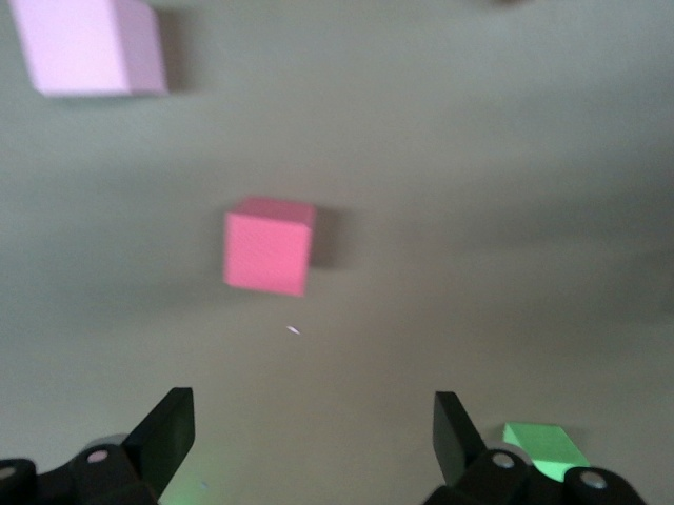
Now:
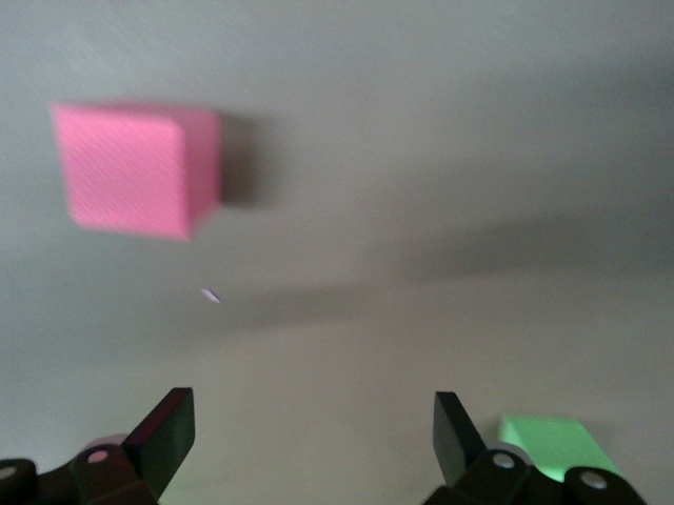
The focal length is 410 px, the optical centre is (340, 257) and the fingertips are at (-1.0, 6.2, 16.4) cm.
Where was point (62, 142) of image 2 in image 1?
[230, 234]
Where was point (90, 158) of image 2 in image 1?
[246, 245]
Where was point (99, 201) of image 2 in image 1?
[247, 271]
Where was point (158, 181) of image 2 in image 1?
[289, 262]
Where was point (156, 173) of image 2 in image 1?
[289, 256]
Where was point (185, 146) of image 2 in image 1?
[308, 239]
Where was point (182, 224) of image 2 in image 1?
[298, 288]
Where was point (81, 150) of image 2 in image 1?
[241, 240]
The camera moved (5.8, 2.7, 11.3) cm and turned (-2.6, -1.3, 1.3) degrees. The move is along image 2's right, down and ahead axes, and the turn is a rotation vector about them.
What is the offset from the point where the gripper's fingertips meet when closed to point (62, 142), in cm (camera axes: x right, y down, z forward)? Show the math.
Same point in image 1: (230, 234)
Lens distortion: small
With the camera's turn undone = (230, 234) rotated by (2.6, 1.3, -1.3) degrees = (239, 218)
Shift in x = 239 − 62 = 177 px
Pixels from centre = 239 − 340 = -101 px
Depth = (focal length × move right − pixels from centre × move ahead) / shift = (410 × 5.8 − (-101) × 11.3) / 177 = (2378 − (-1141.3)) / 177 = 3519.3 / 177 = 19.9 cm
Right of the camera ≈ -13.7 cm
Down from the camera ≈ -5.6 cm
Offset = (right, down, depth) − fingertips = (-13.7, -5.6, 19.9) − (-1.0, 6.2, 16.4) = (-12.7, -11.8, 3.5) cm
Between the fingers? no
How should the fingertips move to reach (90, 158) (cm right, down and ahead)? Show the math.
Same point in image 1: (246, 245)
Lens distortion: small
With the camera's turn undone = (246, 245) rotated by (2.6, 1.3, -1.3) degrees = (255, 228)
Shift in x = 255 − 90 = 165 px
Pixels from centre = 255 − 340 = -85 px
Depth = (focal length × move right − pixels from centre × move ahead) / shift = (410 × 5.8 − (-85) × 11.3) / 165 = (2378 − (-960.5)) / 165 = 3338.5 / 165 = 20.2 cm
Right of the camera ≈ -12.5 cm
Down from the camera ≈ -4.9 cm
Offset = (right, down, depth) − fingertips = (-12.5, -4.9, 20.2) − (-1.0, 6.2, 16.4) = (-11.5, -11.1, 3.8) cm
Between the fingers? no
